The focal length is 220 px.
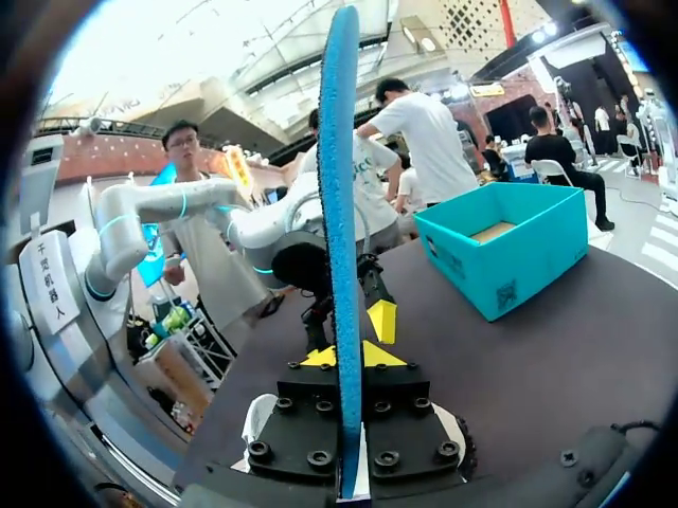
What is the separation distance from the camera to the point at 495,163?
328.3 cm

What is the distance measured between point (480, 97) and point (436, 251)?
639.9 centimetres

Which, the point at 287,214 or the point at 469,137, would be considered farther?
the point at 469,137

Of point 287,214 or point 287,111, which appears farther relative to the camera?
point 287,111

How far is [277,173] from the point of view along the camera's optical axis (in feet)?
21.562

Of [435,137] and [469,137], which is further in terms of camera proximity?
[469,137]

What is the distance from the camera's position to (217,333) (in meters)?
1.881

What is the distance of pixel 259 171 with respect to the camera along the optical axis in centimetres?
574.6

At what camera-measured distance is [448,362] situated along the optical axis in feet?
0.937

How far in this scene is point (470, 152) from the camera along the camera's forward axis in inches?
159.49

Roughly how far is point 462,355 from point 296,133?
7788 millimetres

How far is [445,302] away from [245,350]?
585 millimetres

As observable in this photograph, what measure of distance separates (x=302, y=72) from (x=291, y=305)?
6358 millimetres

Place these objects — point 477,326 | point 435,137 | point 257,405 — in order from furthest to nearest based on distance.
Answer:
1. point 435,137
2. point 477,326
3. point 257,405

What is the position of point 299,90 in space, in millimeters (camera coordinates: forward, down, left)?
(4837, -4827, 1569)

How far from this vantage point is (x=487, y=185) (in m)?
0.573

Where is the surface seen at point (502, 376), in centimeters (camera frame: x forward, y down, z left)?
(21.3, 15.0, -19.1)

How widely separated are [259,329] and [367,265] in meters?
0.628

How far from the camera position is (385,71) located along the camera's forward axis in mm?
4666

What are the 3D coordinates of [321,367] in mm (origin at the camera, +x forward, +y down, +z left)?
(79, 42, 13)

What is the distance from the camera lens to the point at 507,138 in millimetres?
4016

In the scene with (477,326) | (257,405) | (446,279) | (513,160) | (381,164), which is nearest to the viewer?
(257,405)

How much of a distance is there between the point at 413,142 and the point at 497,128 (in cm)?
517.5
